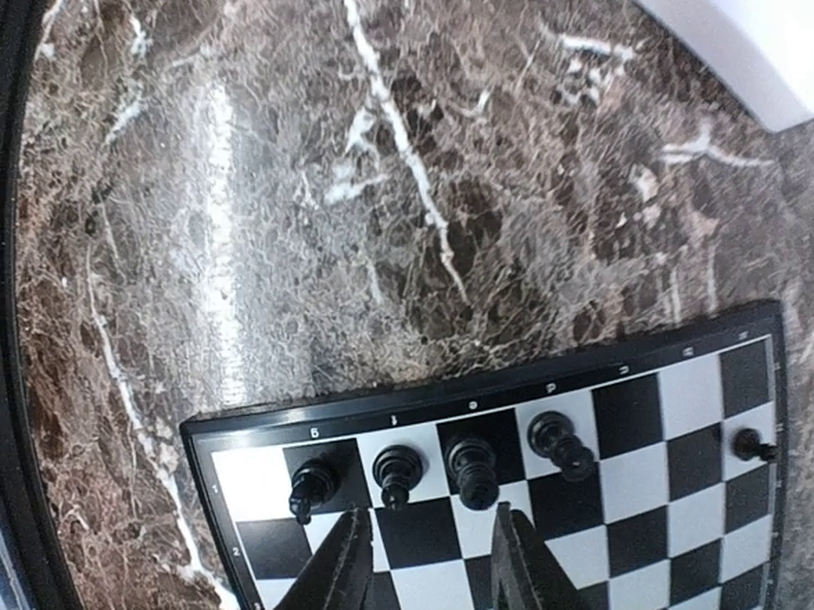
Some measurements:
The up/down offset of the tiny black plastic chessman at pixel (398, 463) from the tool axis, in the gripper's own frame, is 4.4 cm down.
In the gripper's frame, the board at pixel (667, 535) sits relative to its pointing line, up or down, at 9.2 cm down.
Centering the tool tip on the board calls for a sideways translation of 10.9 cm right.
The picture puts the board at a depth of 18.1 cm.
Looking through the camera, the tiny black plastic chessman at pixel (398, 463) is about 17.0 cm away.
